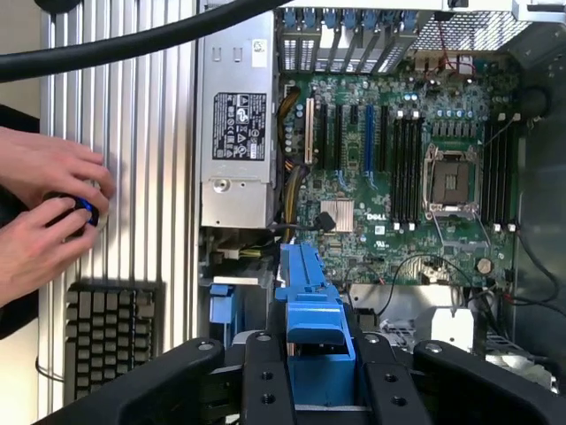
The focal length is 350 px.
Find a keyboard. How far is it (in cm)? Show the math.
Position in the image: (112, 331)
Edge pixels: (66, 343), (157, 344)
Apparent span = √((157 − 66)² + (344 − 343)²) = 91 px
Real span ≈ 12.3 cm
Distance from the camera = focal length × real span / apparent span = 350 × 12.3 / 91 = 47.3 cm
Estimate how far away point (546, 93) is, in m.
0.424
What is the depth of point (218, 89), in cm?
33.1
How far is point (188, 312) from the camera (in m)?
0.506
